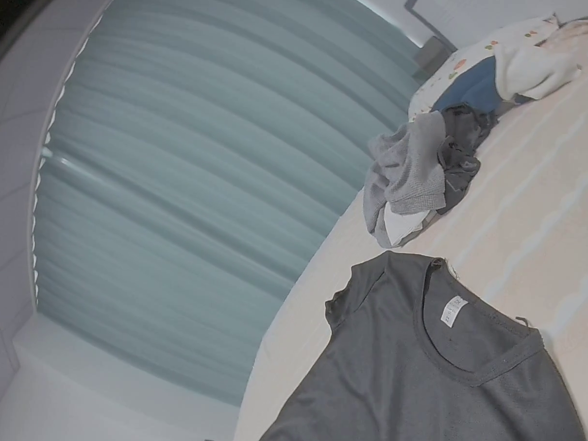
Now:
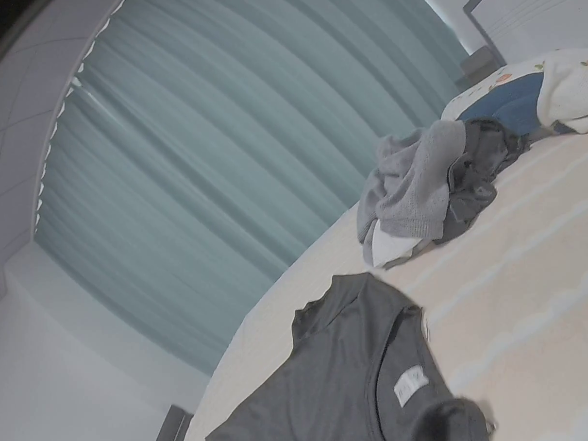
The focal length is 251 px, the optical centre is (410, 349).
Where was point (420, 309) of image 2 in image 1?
[444, 260]
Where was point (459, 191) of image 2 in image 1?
[450, 167]
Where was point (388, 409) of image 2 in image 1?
[440, 335]
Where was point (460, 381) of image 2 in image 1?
[492, 294]
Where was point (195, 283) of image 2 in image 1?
[208, 319]
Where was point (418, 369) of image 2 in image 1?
[456, 297]
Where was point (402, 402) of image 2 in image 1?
[450, 324]
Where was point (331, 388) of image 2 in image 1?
[382, 343]
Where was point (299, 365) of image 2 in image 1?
[342, 343]
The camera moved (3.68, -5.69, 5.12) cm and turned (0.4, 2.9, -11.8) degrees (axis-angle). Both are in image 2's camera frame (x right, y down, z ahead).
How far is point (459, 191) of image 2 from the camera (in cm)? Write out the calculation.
Same point in image 1: (450, 167)
Lens distortion: too large to triangulate
Depth by eye ≈ 29.6 cm
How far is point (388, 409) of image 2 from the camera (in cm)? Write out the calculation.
Same point in image 1: (440, 335)
Lens distortion: small
Without the rotation = (440, 335) rotated by (-0.4, -2.9, 11.8) degrees = (429, 342)
Disparity in y = 342 - 409 = -67 px
Pixels from centre = 342 - 349 = -7 px
Depth = (focal length * move down - pixels from centre * move ahead) / disparity = (251 * (-5.69) - (-7) * 5.12) / (-67) = (-1428.19 - (-35.84)) / (-67) = -1392.35 / (-67) = 20.8 cm
